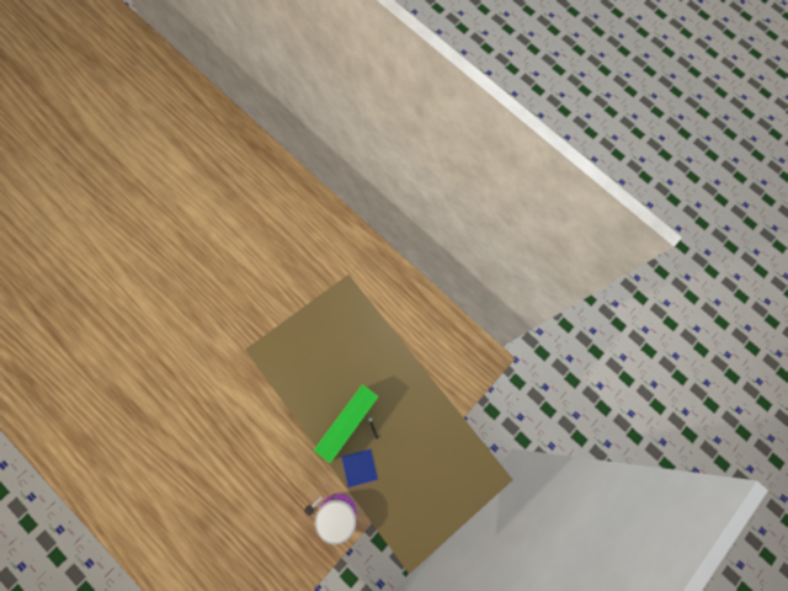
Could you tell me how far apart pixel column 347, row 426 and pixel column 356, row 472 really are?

0.14 m

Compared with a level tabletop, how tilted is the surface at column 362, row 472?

0 degrees

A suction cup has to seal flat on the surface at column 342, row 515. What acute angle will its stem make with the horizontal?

90 degrees

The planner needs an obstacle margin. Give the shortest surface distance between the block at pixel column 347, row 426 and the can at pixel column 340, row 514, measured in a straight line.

0.07 m

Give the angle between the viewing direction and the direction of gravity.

15 degrees

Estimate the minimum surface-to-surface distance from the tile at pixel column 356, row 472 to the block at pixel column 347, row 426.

0.01 m

